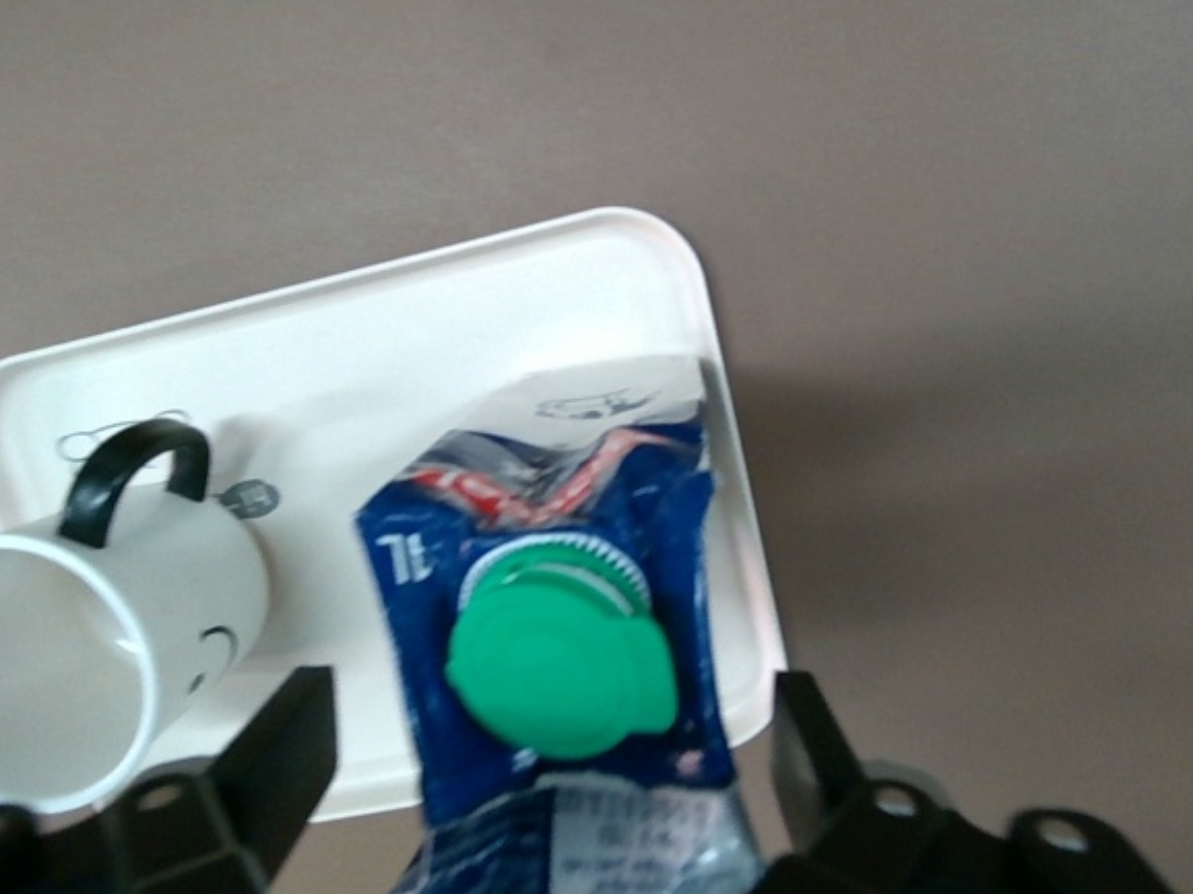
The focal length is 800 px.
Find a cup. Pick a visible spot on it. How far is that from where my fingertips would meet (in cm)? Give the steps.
Where the fingertips would meet: pixel (561, 696), depth ~ 16.4 cm
Cup: pixel (87, 634), depth ~ 32.9 cm
Ahead = object depth - fingertip depth = 32.9 - 16.4 = 16.5 cm
Right of the fingertips ~ -20.8 cm
Down from the fingertips ~ 3.6 cm
Distance = sqrt(ahead**2 + right**2 + down**2) = sqrt(16.5**2 + (-20.8)**2 + 3.6**2) = 26.8 cm
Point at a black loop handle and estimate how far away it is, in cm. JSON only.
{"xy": [106, 473], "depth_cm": 26.7}
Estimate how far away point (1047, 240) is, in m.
0.294
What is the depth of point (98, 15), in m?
0.307
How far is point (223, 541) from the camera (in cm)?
31.7
